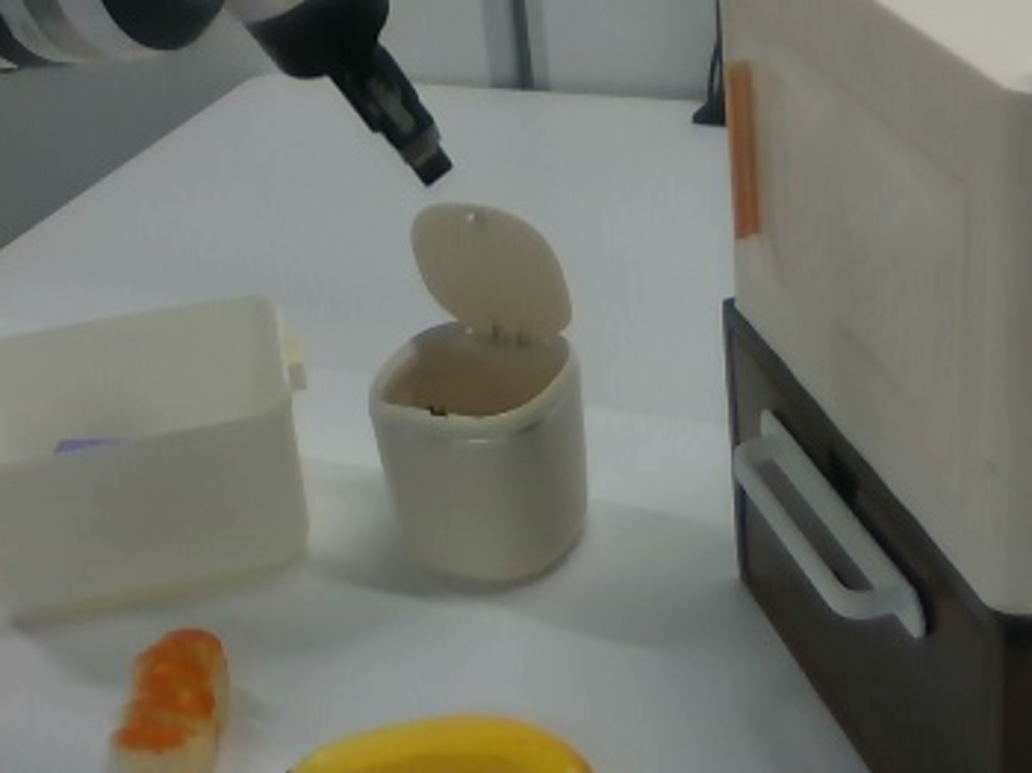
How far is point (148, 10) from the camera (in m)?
0.808
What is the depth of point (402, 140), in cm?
98.6
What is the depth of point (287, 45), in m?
0.955
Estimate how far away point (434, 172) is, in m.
1.073
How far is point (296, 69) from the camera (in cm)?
97.1
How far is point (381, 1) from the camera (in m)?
0.968
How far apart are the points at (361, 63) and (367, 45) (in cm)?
1.0
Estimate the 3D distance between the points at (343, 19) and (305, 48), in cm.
2.6
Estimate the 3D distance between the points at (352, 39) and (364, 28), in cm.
0.9
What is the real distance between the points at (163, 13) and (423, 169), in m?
0.279
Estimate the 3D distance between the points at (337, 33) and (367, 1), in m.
0.024
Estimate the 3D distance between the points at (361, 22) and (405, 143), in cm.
7.1
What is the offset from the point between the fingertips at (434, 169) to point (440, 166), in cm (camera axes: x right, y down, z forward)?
0.4, 0.1, -1.7
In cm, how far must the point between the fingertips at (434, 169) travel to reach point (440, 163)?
1.9
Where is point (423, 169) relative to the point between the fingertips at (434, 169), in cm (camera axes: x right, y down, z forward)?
-0.7, 0.4, -2.2
